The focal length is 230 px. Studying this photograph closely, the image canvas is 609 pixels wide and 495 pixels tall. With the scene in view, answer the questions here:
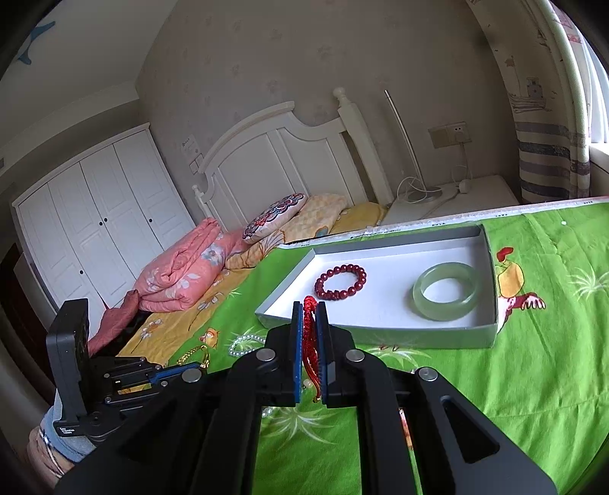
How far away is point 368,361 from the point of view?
7.0 cm

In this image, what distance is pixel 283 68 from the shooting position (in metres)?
0.931

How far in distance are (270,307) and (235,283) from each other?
0.727 metres

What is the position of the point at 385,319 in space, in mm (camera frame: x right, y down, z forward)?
(87, 74, 239)

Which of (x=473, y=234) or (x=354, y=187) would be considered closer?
(x=473, y=234)

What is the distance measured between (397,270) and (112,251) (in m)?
2.262

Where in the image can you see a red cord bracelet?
[310, 335]

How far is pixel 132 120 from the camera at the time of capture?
1.795 meters

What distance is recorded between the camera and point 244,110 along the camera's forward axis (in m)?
1.199

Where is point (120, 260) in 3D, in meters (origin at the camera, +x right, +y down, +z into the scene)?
(-1.686, 0.076, 1.639)

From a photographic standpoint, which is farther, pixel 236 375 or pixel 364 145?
pixel 364 145

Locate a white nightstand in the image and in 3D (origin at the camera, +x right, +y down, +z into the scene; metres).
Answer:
(452, 198), at (0.530, -0.193, 0.715)

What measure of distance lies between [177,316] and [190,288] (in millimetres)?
158

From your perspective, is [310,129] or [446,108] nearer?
[446,108]

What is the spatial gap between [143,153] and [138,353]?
6.480 feet

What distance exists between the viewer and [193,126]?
4.920ft

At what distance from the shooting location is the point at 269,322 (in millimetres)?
304

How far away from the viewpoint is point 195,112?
4.600 feet

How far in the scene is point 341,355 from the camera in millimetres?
77
